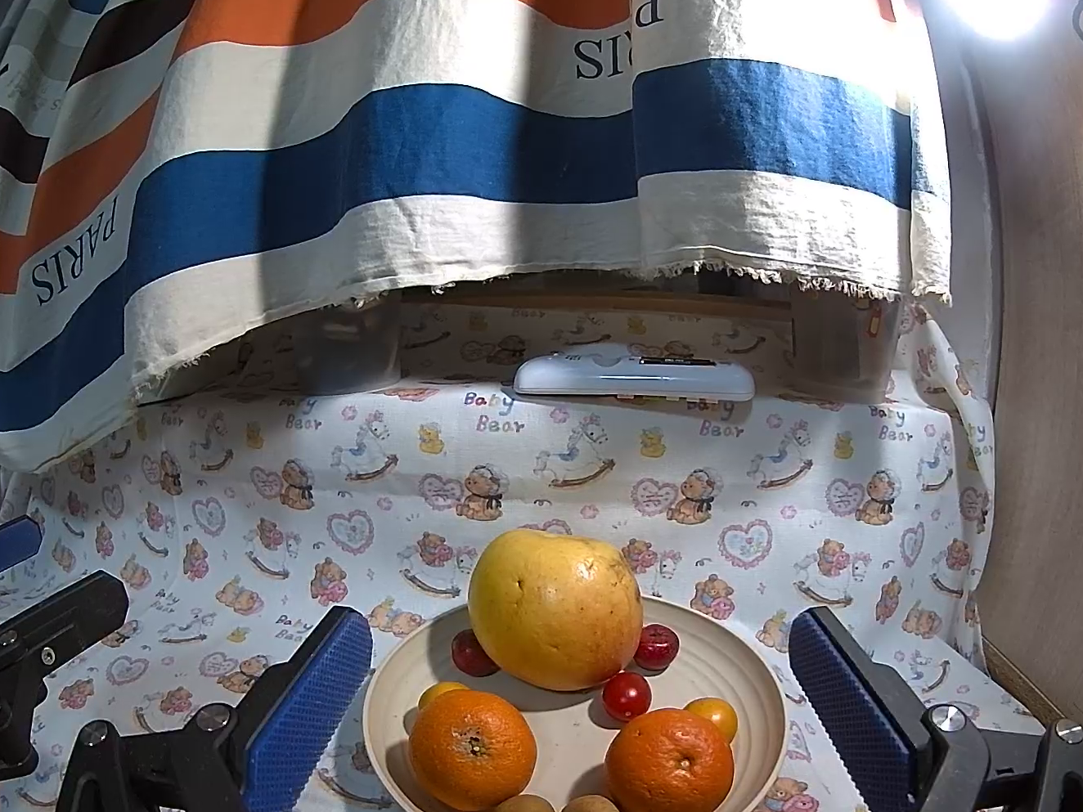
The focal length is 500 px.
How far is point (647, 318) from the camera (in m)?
0.41
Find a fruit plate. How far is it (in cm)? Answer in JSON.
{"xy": [715, 663], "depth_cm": 25.6}
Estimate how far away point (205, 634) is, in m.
0.25
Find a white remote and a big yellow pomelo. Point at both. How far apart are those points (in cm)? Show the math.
White remote: at (588, 368), depth ≈ 28.3 cm
Big yellow pomelo: at (551, 604), depth ≈ 21.6 cm
Offset across the image ≈ 11.8 cm
Depth offset = 28.3 − 21.6 = 6.7 cm
Straight-line distance = √(offset across the image² + depth offset²) = √(11.8² + 6.7²) = 13.6 cm
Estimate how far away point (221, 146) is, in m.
0.18
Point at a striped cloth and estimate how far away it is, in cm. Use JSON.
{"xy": [224, 124], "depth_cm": 17.4}
